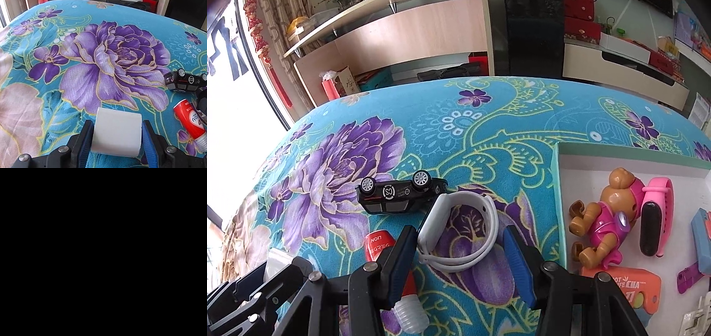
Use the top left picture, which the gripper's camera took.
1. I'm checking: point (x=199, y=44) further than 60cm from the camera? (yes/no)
No.
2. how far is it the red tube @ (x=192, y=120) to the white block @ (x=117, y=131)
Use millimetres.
98
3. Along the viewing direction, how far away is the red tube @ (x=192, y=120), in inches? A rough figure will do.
5
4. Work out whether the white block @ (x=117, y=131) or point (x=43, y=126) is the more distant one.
point (x=43, y=126)
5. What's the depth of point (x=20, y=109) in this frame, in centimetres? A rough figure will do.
15
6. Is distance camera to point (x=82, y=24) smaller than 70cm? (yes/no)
Yes.
